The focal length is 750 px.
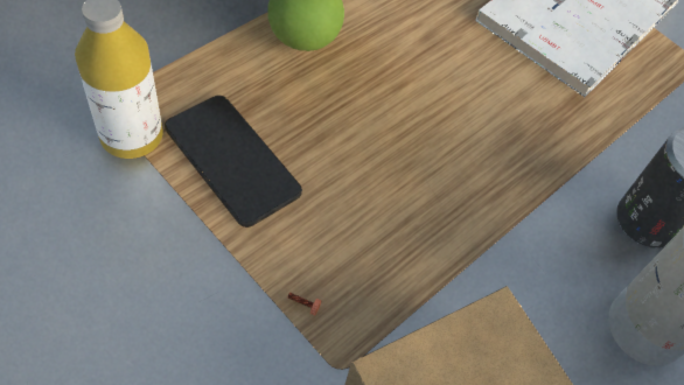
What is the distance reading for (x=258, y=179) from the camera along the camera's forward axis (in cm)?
73.2

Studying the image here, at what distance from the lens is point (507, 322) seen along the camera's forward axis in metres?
0.584

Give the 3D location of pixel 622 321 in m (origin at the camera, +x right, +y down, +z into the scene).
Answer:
(0.252, 0.116, 0.668)

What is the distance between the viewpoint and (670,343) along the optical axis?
2.077 ft

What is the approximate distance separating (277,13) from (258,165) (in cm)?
16.7

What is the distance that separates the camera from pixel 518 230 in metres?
0.740

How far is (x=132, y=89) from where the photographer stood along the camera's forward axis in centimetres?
66.1

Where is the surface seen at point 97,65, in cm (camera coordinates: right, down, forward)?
(-20.3, -10.5, 63.5)

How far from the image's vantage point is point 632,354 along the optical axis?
0.675m

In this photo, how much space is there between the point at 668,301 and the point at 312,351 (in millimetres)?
299

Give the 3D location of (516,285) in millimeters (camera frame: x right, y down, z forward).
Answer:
(165, 88, 708)

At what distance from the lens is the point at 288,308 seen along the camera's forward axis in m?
0.673

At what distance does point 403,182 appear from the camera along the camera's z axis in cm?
75.5

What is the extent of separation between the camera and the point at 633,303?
2.125ft
